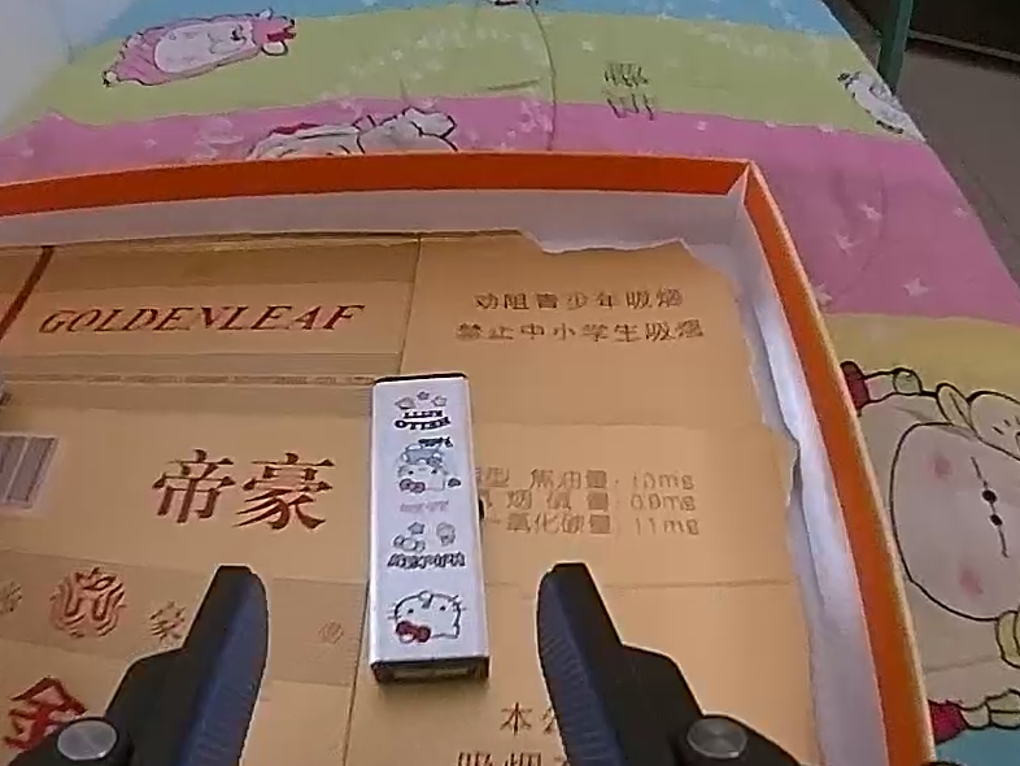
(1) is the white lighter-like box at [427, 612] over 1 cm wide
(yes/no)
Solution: yes
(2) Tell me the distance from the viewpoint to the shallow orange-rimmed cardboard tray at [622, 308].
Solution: about 24 cm
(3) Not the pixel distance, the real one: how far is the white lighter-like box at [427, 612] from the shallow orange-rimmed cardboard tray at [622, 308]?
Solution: about 12 cm
